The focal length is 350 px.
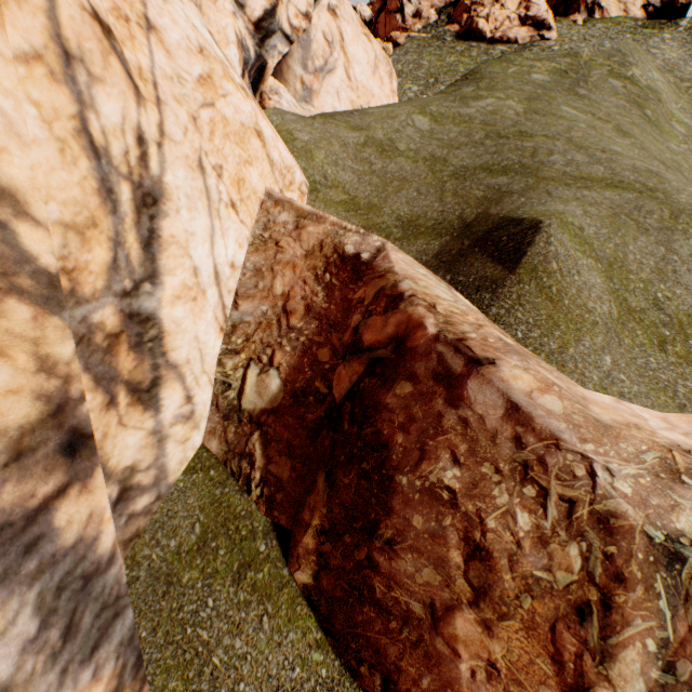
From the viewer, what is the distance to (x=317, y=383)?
548 cm

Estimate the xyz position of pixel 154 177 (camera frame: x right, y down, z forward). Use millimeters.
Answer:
(-2747, -2407, 4953)

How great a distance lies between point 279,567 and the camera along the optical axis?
13.9ft

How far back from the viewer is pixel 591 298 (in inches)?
238

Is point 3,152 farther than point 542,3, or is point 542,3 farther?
point 542,3

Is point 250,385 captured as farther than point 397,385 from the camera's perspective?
Yes

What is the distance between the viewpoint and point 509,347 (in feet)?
15.0

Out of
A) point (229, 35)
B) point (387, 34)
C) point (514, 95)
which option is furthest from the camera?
point (387, 34)

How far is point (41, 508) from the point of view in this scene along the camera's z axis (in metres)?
2.45

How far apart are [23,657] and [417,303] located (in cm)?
462

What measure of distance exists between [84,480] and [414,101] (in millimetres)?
20055

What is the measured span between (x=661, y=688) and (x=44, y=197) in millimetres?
6790

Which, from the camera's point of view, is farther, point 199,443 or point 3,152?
point 199,443

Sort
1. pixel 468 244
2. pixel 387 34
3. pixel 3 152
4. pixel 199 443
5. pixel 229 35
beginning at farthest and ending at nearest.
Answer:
pixel 387 34
pixel 229 35
pixel 468 244
pixel 199 443
pixel 3 152

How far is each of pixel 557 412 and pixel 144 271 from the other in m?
5.47

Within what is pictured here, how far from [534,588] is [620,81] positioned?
29096 mm

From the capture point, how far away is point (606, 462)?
3441mm

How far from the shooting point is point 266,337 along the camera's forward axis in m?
6.18

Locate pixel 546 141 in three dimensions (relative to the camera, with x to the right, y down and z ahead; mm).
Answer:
(6639, -6782, 11453)

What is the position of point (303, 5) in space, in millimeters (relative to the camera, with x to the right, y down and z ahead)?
(-1611, -12830, 13055)

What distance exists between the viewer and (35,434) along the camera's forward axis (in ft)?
8.13

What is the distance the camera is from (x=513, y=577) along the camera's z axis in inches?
125

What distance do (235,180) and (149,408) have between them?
4689 millimetres
